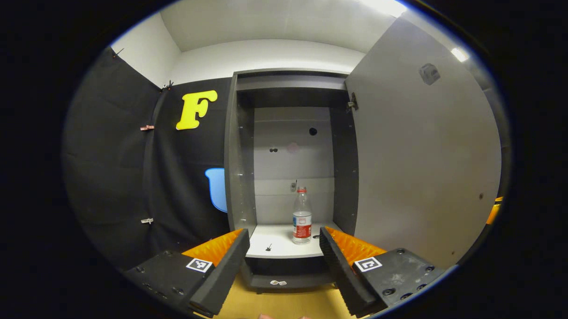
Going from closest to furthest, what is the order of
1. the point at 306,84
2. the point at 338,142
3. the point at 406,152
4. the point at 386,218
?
the point at 406,152 → the point at 386,218 → the point at 306,84 → the point at 338,142

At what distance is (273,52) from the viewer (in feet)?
3.037

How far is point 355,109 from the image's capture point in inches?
14.74

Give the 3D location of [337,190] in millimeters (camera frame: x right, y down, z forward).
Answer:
(223, 147, 588)

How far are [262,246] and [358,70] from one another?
687mm

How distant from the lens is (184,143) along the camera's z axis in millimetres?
787

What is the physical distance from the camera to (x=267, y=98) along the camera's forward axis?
0.511m

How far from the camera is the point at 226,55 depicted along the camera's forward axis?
0.904 metres

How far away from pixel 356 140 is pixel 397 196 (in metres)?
0.232

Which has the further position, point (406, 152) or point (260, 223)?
point (260, 223)

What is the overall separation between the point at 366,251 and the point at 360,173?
329mm

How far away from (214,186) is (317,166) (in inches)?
22.83

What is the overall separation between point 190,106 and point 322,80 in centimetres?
86.2

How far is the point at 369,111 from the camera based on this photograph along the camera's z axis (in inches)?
12.32

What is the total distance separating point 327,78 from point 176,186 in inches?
39.87

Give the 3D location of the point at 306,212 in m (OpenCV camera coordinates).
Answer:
(0.069, 0.188, 0.436)

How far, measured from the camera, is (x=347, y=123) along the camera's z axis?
1.499 feet

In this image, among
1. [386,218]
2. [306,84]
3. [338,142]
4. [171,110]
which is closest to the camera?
[386,218]

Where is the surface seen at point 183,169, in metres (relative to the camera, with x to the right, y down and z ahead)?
(-0.620, 0.072, 0.771)

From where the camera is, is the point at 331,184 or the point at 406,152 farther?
the point at 331,184

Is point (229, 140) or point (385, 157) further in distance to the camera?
point (229, 140)

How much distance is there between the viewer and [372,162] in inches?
12.39

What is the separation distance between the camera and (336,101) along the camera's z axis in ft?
1.766
